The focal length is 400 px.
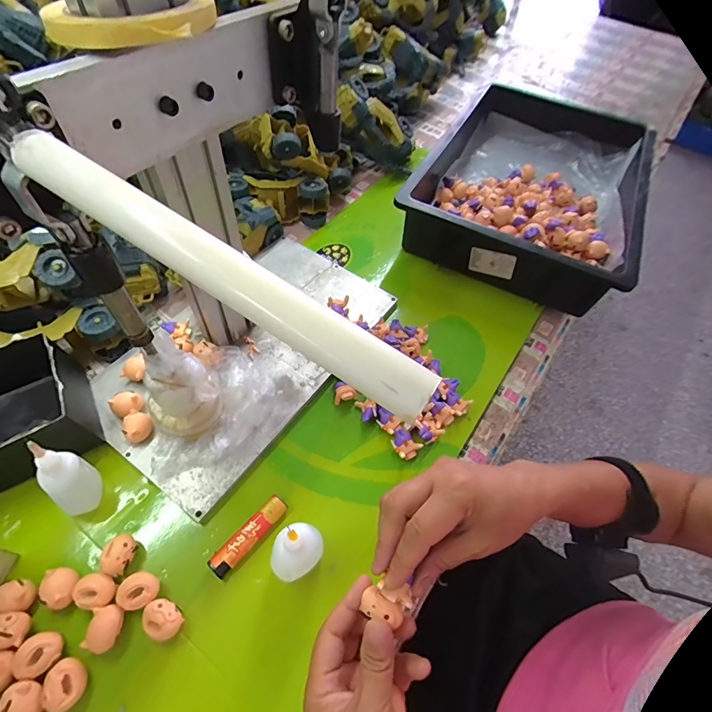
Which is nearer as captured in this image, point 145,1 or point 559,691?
point 145,1

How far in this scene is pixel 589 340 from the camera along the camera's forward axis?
1317mm

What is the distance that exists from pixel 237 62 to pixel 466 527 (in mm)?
364

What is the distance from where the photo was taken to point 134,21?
20.3 cm

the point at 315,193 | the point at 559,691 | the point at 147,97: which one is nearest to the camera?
the point at 147,97

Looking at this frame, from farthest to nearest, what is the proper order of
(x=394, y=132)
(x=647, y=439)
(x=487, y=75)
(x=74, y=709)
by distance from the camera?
(x=647, y=439)
(x=487, y=75)
(x=394, y=132)
(x=74, y=709)

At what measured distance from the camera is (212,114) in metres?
0.285

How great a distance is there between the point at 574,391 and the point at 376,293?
0.969 metres

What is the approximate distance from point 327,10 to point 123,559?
444mm

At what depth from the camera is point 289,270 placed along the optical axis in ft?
1.774

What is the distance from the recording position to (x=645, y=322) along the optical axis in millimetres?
1362

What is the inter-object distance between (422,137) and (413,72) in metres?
0.106

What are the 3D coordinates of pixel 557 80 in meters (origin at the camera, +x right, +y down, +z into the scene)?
(0.417, -0.569, 0.821)

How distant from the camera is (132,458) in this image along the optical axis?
394 millimetres

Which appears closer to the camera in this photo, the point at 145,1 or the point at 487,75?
the point at 145,1

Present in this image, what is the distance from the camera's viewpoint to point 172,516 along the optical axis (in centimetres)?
37.4

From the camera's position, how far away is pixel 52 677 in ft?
0.933

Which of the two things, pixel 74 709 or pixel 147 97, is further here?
pixel 74 709

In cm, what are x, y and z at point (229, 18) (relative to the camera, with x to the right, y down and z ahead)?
(-8.2, -21.9, 25.8)

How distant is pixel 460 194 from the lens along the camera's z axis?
2.089 feet

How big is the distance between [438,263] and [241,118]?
350mm

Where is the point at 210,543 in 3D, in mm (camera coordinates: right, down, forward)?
(-133, 171, 362)

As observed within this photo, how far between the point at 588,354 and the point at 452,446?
1088 millimetres
